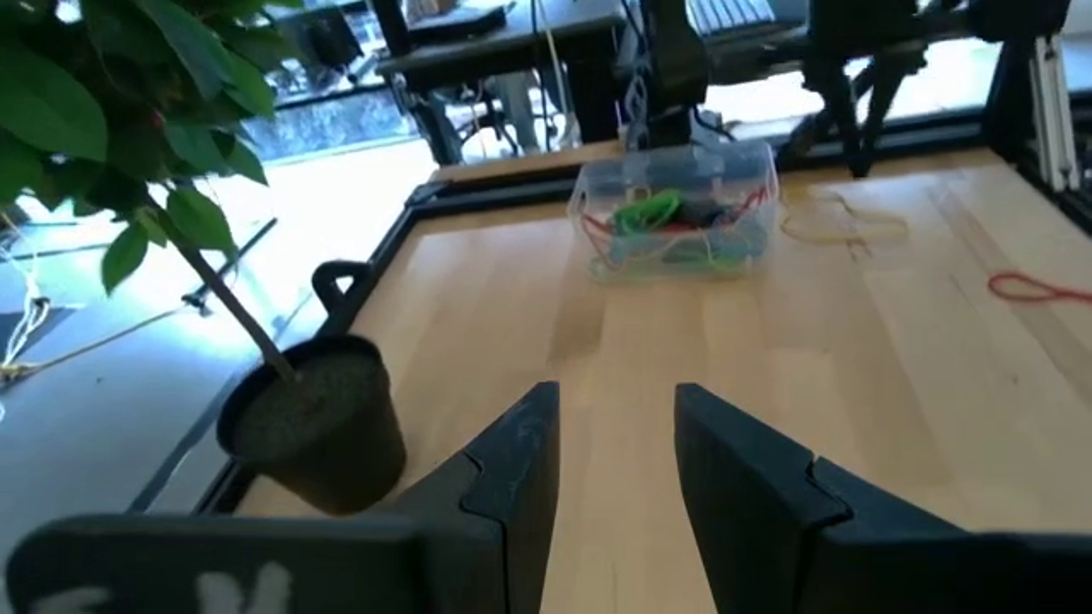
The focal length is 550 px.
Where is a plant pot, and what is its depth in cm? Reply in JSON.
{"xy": [313, 434], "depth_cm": 37.2}
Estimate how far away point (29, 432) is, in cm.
215.5
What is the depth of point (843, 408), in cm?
39.6
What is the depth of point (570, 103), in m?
0.98
